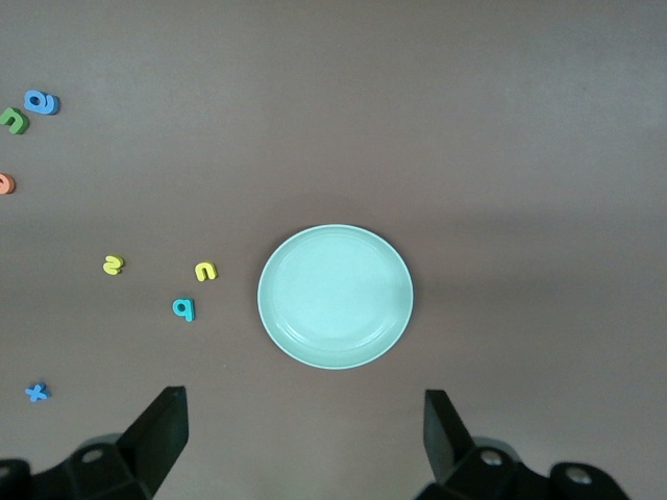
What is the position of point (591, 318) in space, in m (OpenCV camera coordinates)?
(0.350, 0.091, 0.548)

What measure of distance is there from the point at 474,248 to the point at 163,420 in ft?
1.521

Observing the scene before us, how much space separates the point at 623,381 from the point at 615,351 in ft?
0.171

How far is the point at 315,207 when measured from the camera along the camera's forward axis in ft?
1.669

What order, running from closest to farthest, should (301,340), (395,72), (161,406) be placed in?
1. (161,406)
2. (395,72)
3. (301,340)

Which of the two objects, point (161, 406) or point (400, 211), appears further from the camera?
point (400, 211)

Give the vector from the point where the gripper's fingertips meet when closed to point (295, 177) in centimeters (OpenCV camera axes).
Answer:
(-3.9, -15.1, 33.5)

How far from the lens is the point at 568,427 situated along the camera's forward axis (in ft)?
1.948

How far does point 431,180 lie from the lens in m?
0.500

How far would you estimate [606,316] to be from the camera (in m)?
0.548

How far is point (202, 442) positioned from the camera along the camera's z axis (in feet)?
1.970

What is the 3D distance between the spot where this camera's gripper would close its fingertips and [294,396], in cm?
44.5

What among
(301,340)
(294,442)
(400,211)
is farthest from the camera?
(294,442)

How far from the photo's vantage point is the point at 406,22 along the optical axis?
0.454m

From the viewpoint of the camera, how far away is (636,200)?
50.7cm

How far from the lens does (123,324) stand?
550mm

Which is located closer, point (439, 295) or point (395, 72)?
point (395, 72)

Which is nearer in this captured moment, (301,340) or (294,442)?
(301,340)

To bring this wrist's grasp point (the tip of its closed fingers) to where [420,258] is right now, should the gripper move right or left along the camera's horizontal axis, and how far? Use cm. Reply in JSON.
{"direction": "right", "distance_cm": 12.1}

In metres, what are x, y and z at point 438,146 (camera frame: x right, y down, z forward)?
(0.124, -0.128, 0.489)

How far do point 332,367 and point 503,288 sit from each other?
9.92 inches

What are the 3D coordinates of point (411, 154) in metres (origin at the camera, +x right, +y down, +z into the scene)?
(0.091, -0.118, 0.492)

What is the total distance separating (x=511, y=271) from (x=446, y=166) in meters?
0.166

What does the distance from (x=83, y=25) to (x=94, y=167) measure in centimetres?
15.8

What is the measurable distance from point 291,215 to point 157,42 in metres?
0.249

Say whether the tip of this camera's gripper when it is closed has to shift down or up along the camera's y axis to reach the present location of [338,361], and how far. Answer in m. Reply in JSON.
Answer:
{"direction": "down", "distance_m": 0.090}

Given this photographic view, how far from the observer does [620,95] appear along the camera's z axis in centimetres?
47.4
